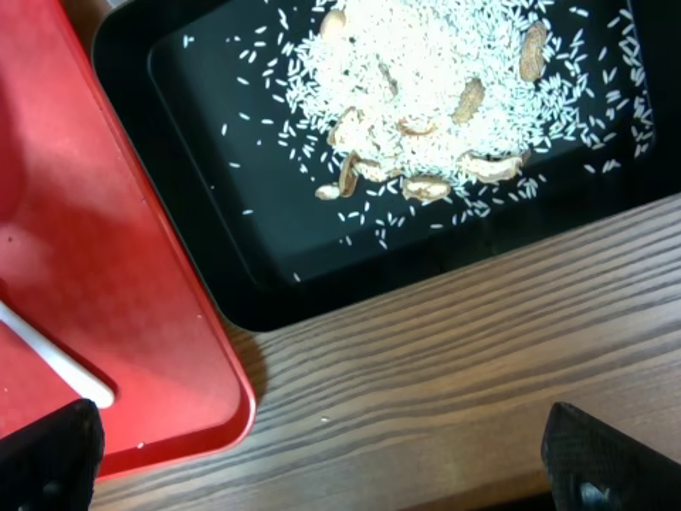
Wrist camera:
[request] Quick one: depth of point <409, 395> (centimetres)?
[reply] 33 cm
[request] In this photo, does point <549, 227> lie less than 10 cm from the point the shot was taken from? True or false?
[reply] False
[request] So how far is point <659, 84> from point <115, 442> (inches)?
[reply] 17 in
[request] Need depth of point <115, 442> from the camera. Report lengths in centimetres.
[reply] 36 cm
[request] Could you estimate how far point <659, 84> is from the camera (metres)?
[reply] 0.24 m
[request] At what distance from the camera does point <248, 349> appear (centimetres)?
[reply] 32 cm
